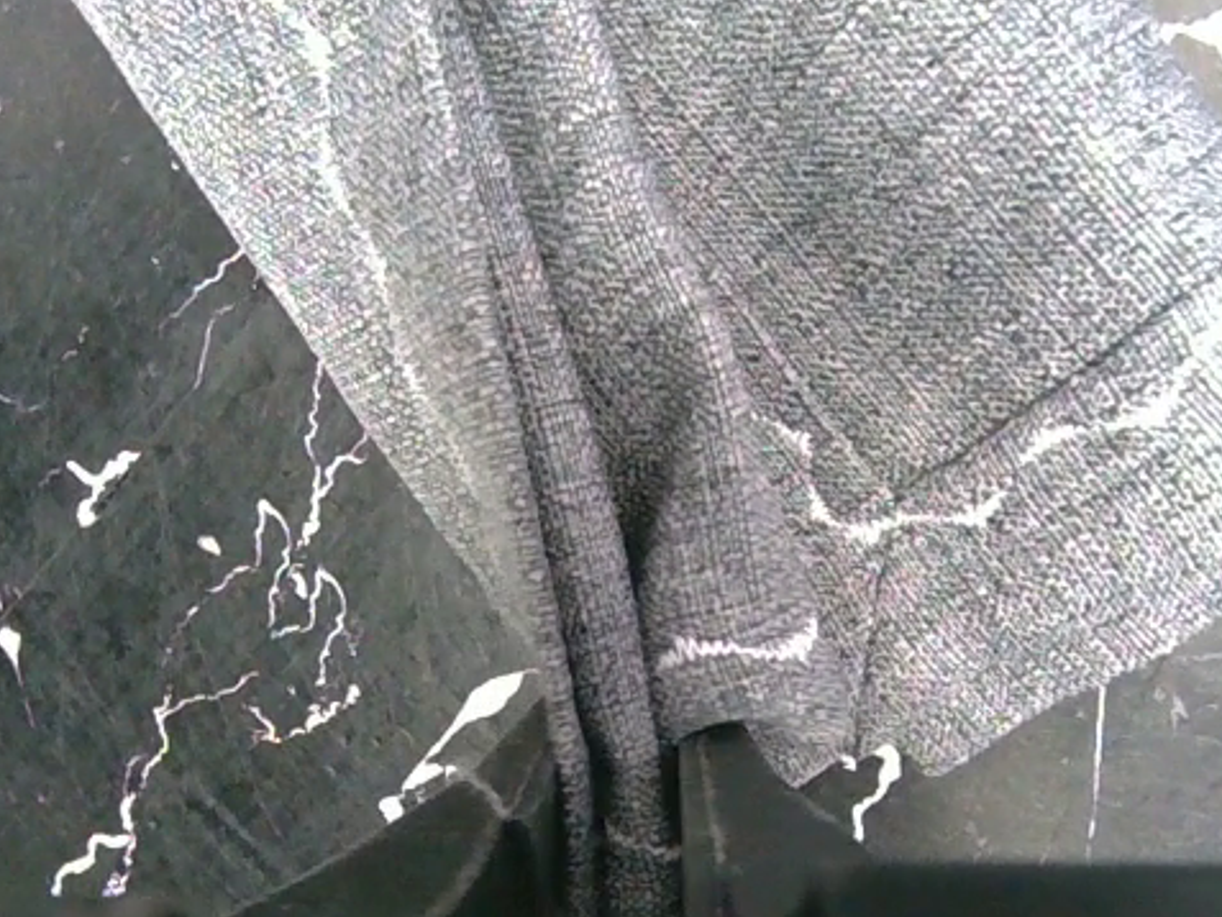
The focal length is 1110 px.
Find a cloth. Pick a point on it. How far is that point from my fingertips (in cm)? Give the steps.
Where the fingertips would meet: at (624, 711), depth ≈ 14.9 cm
Cloth: at (874, 377), depth ≈ 13.3 cm
Ahead = object depth - fingertip depth = 13.3 - 14.9 = -1.6 cm
Right of the fingertips ≈ 3.1 cm
Down from the fingertips ≈ -4.2 cm
Total distance = √(ahead² + right² + down²) = √((-1.6)² + 3.1² + (-4.2)²) = 5.5 cm
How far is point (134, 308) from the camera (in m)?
0.16
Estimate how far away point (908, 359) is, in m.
0.13
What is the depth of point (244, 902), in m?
0.19
